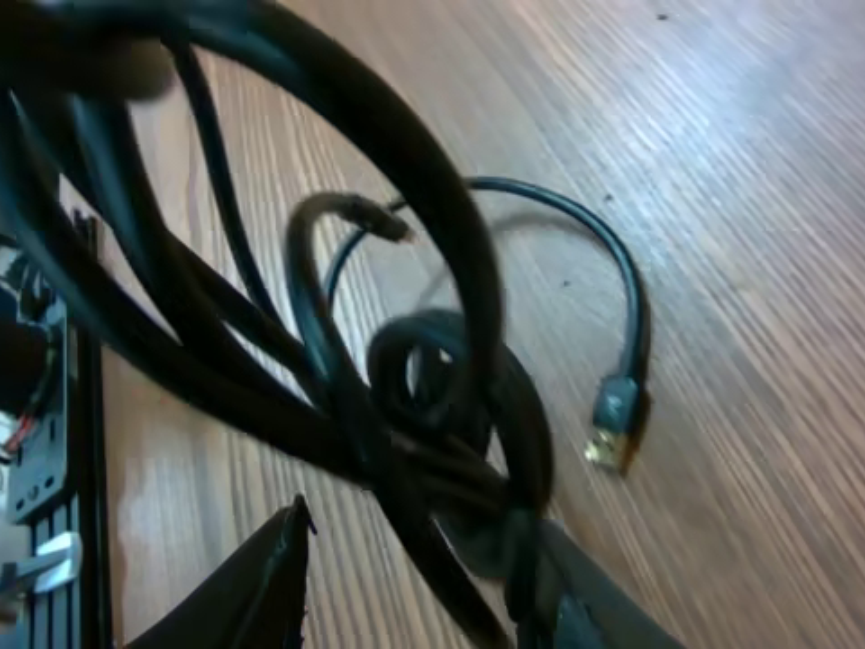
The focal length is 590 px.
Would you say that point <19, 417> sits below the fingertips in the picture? No.
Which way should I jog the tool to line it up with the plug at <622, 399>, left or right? Right.
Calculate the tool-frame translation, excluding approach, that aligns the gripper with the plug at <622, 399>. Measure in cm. Right 7.3 cm, then down 3.9 cm.
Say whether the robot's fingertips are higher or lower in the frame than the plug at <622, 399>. Lower.
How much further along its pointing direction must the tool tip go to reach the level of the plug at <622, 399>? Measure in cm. 10.6 cm.
